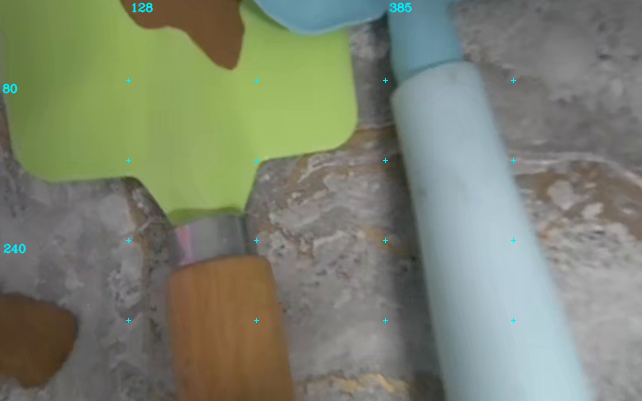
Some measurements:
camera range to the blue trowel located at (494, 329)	9.3cm.
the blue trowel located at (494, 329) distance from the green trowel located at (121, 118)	8.3cm.
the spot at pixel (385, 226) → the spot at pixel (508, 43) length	4.7cm.
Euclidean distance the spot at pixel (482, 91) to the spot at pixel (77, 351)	10.2cm.
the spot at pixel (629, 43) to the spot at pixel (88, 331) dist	13.5cm.
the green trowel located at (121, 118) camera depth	10.4cm.
